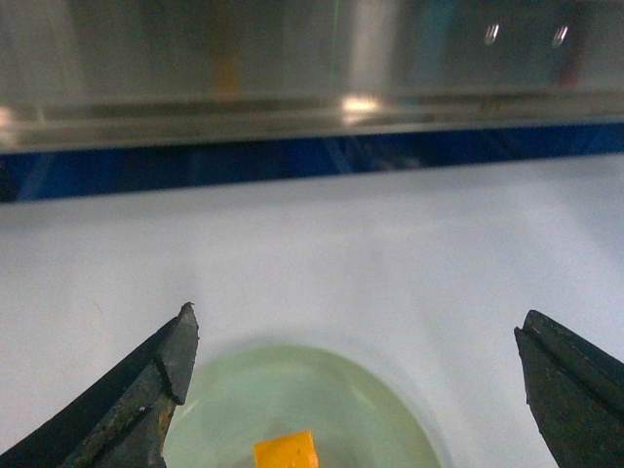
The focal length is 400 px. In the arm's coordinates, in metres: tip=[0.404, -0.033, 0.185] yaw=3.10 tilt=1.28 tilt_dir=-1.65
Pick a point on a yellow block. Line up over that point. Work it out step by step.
Yellow block: pixel (286, 451)
Spot straight below the gripper: (315, 456)
Error right in the picture ≈ -0.014 m
Error up in the picture ≈ 0.001 m
Picture right, in the arm's axes = (cos(yaw), sin(yaw)) = (cos(3.10), sin(3.10)) = (-0.999, 0.042)
Picture up, in the arm's axes = (-sin(yaw), cos(yaw)) = (-0.042, -0.999)
Move = error right × picture right + error up × picture up = -0.014 × (-0.999, 0.042) + 0.001 × (-0.042, -0.999) = (0.014, -0.002) m
New position = tip + move = (0.404, -0.033) + (0.014, -0.002) = (0.418, -0.035) m
Distance to move = √(0.014² + (-0.002)²) = 0.014 m
Lined up before moving (within 0.02 m)? 0.014 < 0.02, so yes
